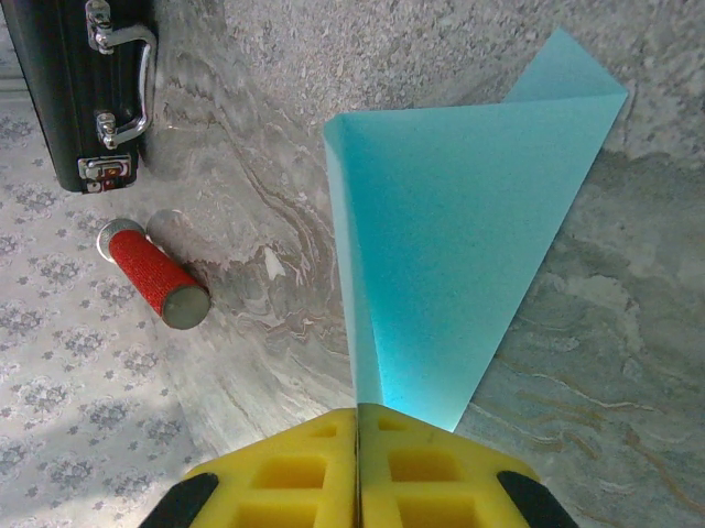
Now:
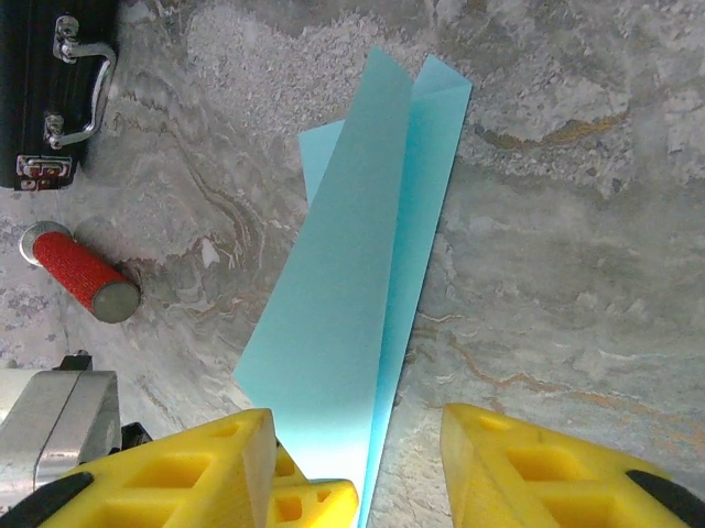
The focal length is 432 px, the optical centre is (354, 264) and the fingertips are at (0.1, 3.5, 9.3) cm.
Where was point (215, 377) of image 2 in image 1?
[292, 398]
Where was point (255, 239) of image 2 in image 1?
[324, 254]
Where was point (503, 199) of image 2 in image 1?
out of view
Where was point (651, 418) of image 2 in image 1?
out of view
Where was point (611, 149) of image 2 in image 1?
out of view
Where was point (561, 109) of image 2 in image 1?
out of view
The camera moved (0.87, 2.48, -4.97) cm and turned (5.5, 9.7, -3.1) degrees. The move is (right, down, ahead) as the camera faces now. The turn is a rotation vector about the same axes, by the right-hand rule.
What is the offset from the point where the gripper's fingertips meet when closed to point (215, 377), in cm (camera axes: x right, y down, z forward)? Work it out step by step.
Match in image 1: (292, 398)
Lens distortion: small
With the camera's turn undone = (292, 398) rotated by (-5.5, -9.7, 3.1) degrees = (202, 446)
Shift in y = 446 − 377 = 69 px
Pixels from centre = 446 − 264 = 182 px
Depth = (focal length × move down − pixels from centre × move ahead) ÷ shift = (432 × 2.48 − 182 × (-4.97)) ÷ 69 = (1071.36 − (-904.54)) ÷ 69 = 1975.9 ÷ 69 = 28.6 cm
Right of the camera = (x − centre x) × depth ÷ focal length = (215 − 354) × 28.6 ÷ 432 = -9.2 cm
Down from the camera = (y − centre y) × depth ÷ focal length = (377 − 264) × 28.6 ÷ 432 = 7.5 cm
From the fingertips = (right, down, depth) − fingertips = (-9.2, 7.5, 28.6) − (0.1, 3.5, 9.3) = (-9.3, 4.0, 19.3) cm
Between the fingers? no
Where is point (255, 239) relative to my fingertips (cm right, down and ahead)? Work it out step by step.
Match in image 1: (324, 254)
Lens distortion: small
With the camera's turn undone = (324, 254) rotated by (-5.5, -9.7, 3.1) degrees = (248, 292)
Shift in y = 292 − 239 = 53 px
Pixels from centre = 292 − 264 = 28 px
Depth = (focal length × move down − pixels from centre × move ahead) ÷ shift = (432 × 2.48 − 28 × (-4.97)) ÷ 53 = (1071.36 − (-139.16)) ÷ 53 = 1210.52 ÷ 53 = 22.8 cm
Right of the camera = (x − centre x) × depth ÷ focal length = (255 − 354) × 22.8 ÷ 432 = -5.2 cm
Down from the camera = (y − centre y) × depth ÷ focal length = (239 − 264) × 22.8 ÷ 432 = -1.3 cm
From the fingertips = (right, down, depth) − fingertips = (-5.2, -1.3, 22.8) − (0.1, 3.5, 9.3) = (-5.3, -4.8, 13.5) cm
Between the fingers? no
